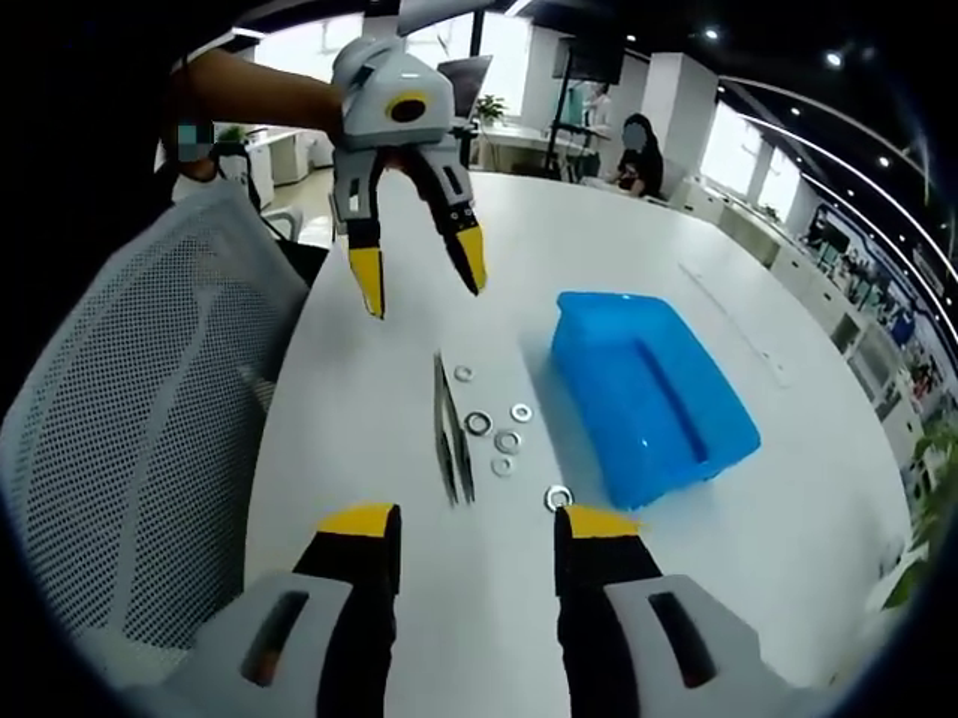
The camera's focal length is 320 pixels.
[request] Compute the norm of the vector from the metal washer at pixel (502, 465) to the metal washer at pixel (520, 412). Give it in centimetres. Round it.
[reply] approx. 5 centimeters
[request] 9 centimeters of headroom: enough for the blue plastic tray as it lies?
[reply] yes
